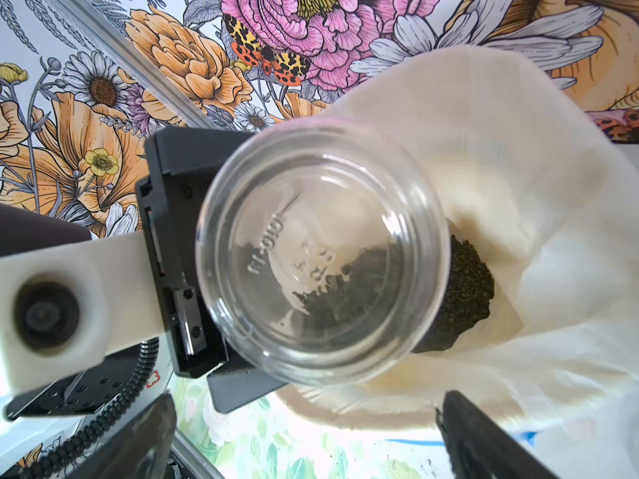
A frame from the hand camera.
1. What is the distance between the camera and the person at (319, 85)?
There isn't a person in this view.
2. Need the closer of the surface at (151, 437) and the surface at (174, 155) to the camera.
The surface at (151, 437).
